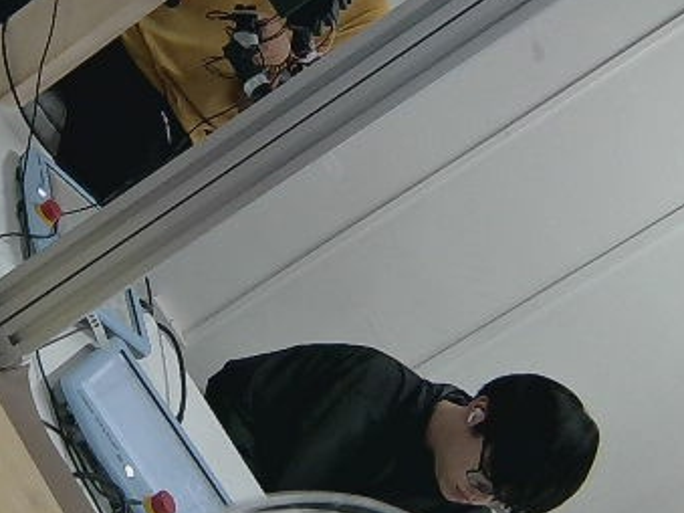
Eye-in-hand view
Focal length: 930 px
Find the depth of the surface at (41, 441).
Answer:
about 0.72 m
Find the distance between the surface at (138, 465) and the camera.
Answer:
about 1.04 m
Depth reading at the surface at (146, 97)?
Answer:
about 1.73 m
